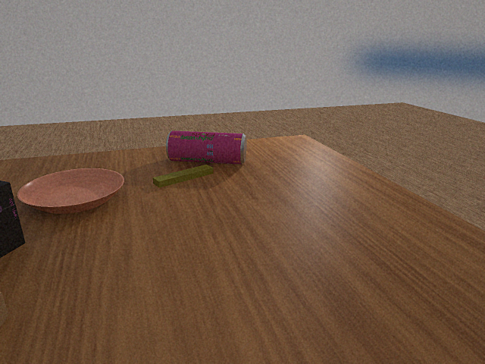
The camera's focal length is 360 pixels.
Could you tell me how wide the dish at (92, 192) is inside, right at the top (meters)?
0.127
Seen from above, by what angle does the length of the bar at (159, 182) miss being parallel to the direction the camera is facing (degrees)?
51
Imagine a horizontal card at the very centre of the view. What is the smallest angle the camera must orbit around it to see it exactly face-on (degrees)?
67
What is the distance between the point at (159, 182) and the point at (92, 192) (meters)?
0.093
